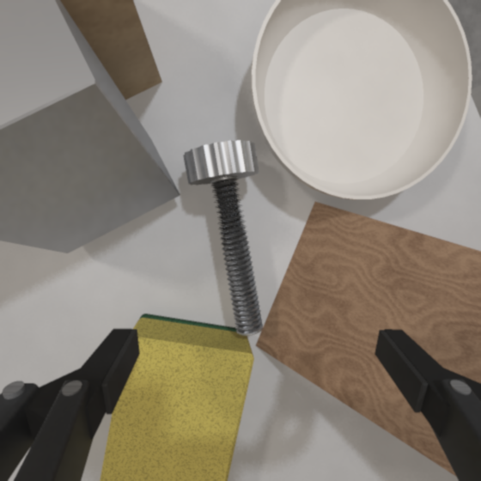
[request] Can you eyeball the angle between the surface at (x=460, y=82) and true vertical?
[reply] about 5 deg
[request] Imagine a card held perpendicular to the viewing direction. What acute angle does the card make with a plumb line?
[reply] about 81 deg
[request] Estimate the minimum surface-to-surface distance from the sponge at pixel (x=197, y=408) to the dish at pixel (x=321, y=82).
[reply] about 9.4 centimetres
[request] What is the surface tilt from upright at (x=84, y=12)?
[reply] about 0 deg
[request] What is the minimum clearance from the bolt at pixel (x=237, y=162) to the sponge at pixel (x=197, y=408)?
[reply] about 0.4 centimetres
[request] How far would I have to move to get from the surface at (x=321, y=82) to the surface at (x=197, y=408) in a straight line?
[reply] about 19.4 centimetres
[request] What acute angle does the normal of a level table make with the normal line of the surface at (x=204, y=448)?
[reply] about 0 deg
